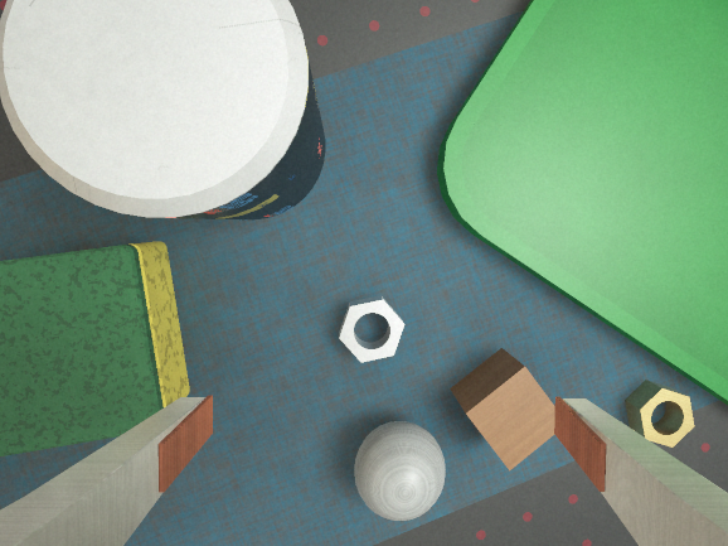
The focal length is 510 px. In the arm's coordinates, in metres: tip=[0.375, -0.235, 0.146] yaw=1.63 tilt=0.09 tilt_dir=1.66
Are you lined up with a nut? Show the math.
Nut: at (370, 347)
Going straight down, the gripper lands at: (368, 336)
Offset right in the image ≈ 0.001 m
Offset up in the image ≈ -0.002 m
Image right, in the arm's axes = (cos(yaw), sin(yaw)) = (cos(1.63), sin(1.63)) = (-0.059, 0.998)
Image up, in the arm's axes = (-sin(yaw), cos(yaw)) = (-0.998, -0.059)
Move = offset right * image right + offset up * image up = 0.001 * (-0.059, 0.998) + (-0.002) * (-0.998, -0.059) = (0.002, 0.001) m
New position = tip + move = (0.375, -0.235) + (0.002, 0.001) = (0.377, -0.234) m
Length of the move = sqrt(0.002^2 + 0.001^2) = 0.002 m
Lined up (within 0.02 m)? 0.002 < 0.02, so yes
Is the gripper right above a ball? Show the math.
Ball: at (399, 470)
Going straight down, the gripper lands at: (368, 336)
Offset right in the image ≈ 0.011 m
Offset up in the image ≈ -0.046 m
Image right, in the arm's axes = (cos(yaw), sin(yaw)) = (cos(1.63), sin(1.63)) = (-0.059, 0.998)
Image up, in the arm's axes = (-sin(yaw), cos(yaw)) = (-0.998, -0.059)
Move = offset right * image right + offset up * image up = 0.011 * (-0.059, 0.998) + (-0.046) * (-0.998, -0.059) = (0.045, 0.014) m
New position = tip + move = (0.375, -0.235) + (0.045, 0.014) = (0.420, -0.221) m
Length of the move = sqrt(0.045^2 + 0.014^2) = 0.047 m
Lined up (within 0.02 m)? 0.047 >= 0.02, so no
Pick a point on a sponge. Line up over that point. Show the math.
Sponge: at (85, 346)
Going straight down, the gripper lands at: (368, 336)
Offset right in the image ≈ -0.107 m
Offset up in the image ≈ 0.007 m
Image right, in the arm's axes = (cos(yaw), sin(yaw)) = (cos(1.63), sin(1.63)) = (-0.059, 0.998)
Image up, in the arm's axes = (-sin(yaw), cos(yaw)) = (-0.998, -0.059)
Move = offset right * image right + offset up * image up = -0.107 * (-0.059, 0.998) + 0.007 * (-0.998, -0.059) = (-0.001, -0.107) m
New position = tip + move = (0.375, -0.235) + (-0.001, -0.107) = (0.374, -0.342) m
Length of the move = sqrt((-0.001)^2 + (-0.107)^2) = 0.107 m
Lined up already (within 0.02 m)? 0.107 >= 0.02, so no
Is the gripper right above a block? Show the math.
Block: at (506, 407)
Going straight down, the gripper lands at: (368, 336)
Offset right in the image ≈ 0.057 m
Offset up in the image ≈ -0.023 m
Image right, in the arm's axes = (cos(yaw), sin(yaw)) = (cos(1.63), sin(1.63)) = (-0.059, 0.998)
Image up, in the arm's axes = (-sin(yaw), cos(yaw)) = (-0.998, -0.059)
Move = offset right * image right + offset up * image up = 0.057 * (-0.059, 0.998) + (-0.023) * (-0.998, -0.059) = (0.020, 0.058) m
New position = tip + move = (0.375, -0.235) + (0.020, 0.058) = (0.395, -0.177) m
Length of the move = sqrt(0.020^2 + 0.058^2) = 0.061 m
Lined up (within 0.02 m)? 0.061 >= 0.02, so no
